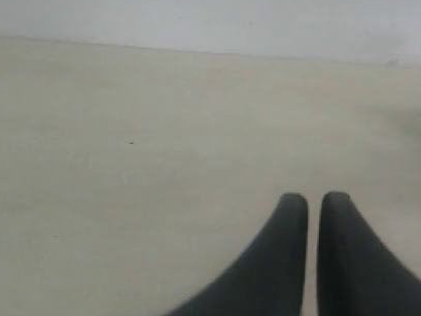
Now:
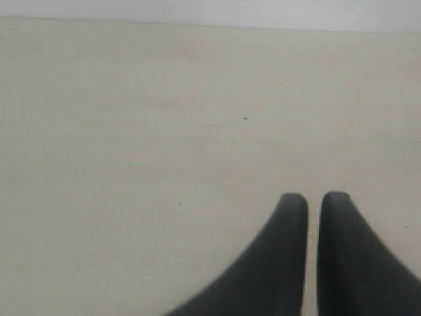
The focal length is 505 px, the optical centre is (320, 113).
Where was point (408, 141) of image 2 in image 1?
[300, 166]
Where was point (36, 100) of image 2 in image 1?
out of view
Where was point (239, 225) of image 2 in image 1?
[119, 260]
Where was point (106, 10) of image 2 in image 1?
out of view
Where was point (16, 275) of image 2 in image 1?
out of view
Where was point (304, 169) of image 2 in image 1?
[193, 197]
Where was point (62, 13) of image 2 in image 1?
out of view
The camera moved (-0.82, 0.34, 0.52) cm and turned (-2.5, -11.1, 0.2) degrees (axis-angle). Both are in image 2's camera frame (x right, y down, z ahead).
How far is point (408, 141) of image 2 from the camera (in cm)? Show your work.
In image 1: (300, 166)
Lens distortion: small
Corrected for the turn = (300, 166) rotated by (2.5, 11.1, -0.2) degrees = (399, 144)
Parallax in x = 399 - 408 = -9 px, too small to triangulate
Estimated depth ≈ 48.7 cm
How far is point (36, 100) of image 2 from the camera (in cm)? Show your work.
In image 1: out of view, so can't triangulate
Estimated depth ≈ 50.2 cm
